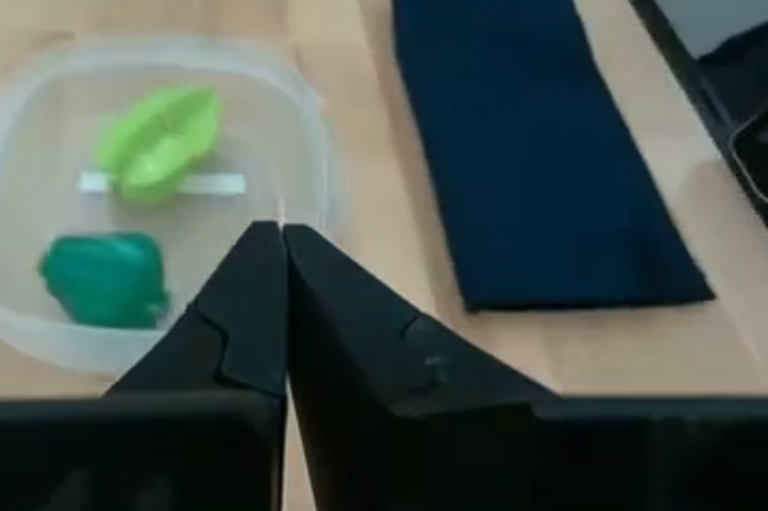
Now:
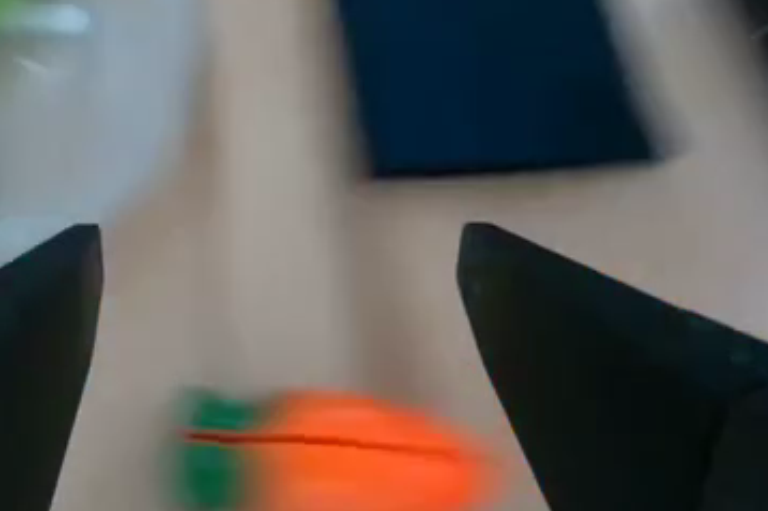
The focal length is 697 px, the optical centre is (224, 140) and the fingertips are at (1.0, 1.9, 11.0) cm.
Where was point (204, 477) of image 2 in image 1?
out of view
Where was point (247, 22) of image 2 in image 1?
[365, 189]
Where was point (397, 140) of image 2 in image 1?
[491, 282]
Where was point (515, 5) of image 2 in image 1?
[576, 177]
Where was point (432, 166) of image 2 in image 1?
[519, 302]
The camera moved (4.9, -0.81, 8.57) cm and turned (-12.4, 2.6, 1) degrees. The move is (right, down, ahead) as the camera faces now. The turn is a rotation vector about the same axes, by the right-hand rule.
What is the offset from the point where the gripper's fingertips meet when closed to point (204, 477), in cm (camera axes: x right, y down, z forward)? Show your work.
In image 1: out of view, so can't triangulate
Depth ≈ 18.2 cm
Right of the camera = (x - centre x) * depth / focal length = (204 - 224) * 18.2 / 697 = -0.5 cm
Down from the camera = (y - centre y) * depth / focal length = (477 - 140) * 18.2 / 697 = 8.8 cm
Offset = (right, down, depth) - fingertips = (-0.5, 8.8, 18.2) - (1.0, 1.9, 11.0) = (-1.5, 6.9, 7.2) cm
Would the fingertips close on that exact spot? no
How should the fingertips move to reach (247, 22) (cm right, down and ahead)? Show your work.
In image 1: (365, 189)
Lens distortion: small
With the camera's turn undone = (365, 189) rotated by (12.4, -2.6, -1) degrees = (333, 35)
Shift in x = 333 - 247 = 86 px
Pixels from centre = 333 - 224 = 109 px
Depth = (focal length * move right - pixels from centre * move ahead) / shift = (697 * 4.9 - 109 * 8.57) / 86 = (3415.3 - 934.13) / 86 = 2481.17 / 86 = 28.9 cm
Right of the camera = (x - centre x) * depth / focal length = (247 - 224) * 28.9 / 697 = 1.0 cm
Down from the camera = (y - centre y) * depth / focal length = (22 - 140) * 28.9 / 697 = -4.9 cm
Offset = (right, down, depth) - fingertips = (1.0, -4.9, 28.9) - (1.0, 1.9, 11.0) = (0.0, -6.8, 17.9) cm
Would the fingertips close on that exact spot? no
